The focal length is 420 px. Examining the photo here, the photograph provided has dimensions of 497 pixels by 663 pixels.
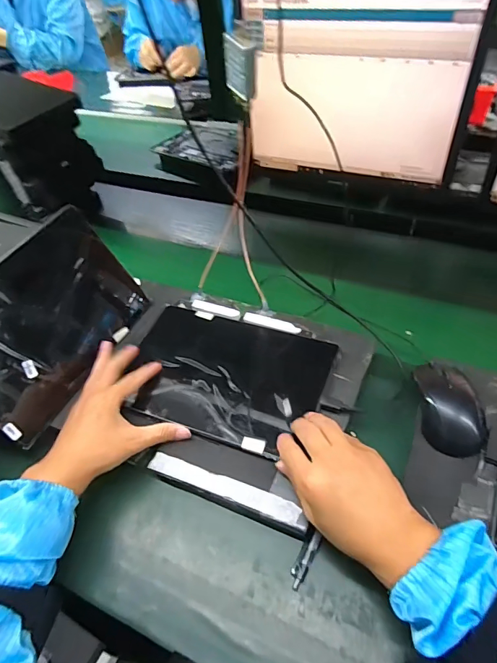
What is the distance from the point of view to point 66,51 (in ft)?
5.365

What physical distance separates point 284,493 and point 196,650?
15.6 centimetres

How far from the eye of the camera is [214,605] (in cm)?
37.8

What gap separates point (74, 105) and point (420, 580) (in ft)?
2.889

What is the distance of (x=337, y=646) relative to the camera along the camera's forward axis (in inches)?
13.70

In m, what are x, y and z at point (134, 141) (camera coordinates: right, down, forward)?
(-0.248, -0.413, 0.949)

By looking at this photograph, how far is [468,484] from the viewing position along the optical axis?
0.403 meters

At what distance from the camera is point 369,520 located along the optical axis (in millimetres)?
334

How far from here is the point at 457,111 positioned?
60.6 cm

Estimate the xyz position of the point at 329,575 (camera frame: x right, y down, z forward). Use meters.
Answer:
(0.078, 0.234, 0.388)

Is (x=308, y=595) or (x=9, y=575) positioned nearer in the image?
(x=9, y=575)

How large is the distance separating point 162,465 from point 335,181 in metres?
0.607

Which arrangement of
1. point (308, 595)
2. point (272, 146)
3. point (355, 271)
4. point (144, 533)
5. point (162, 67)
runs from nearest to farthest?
point (308, 595) → point (144, 533) → point (272, 146) → point (355, 271) → point (162, 67)

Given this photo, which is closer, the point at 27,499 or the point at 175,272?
the point at 27,499

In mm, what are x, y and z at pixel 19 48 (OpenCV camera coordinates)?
(-863, -1062, 1669)

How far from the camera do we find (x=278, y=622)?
0.365 m

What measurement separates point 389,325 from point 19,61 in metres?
1.864

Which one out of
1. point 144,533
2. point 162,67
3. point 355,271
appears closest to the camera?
point 144,533

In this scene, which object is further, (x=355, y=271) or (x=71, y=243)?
(x=355, y=271)

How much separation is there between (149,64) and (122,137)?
2.101ft

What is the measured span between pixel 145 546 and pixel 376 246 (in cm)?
69.9

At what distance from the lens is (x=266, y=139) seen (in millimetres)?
768

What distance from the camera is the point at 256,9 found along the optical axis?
0.660 m
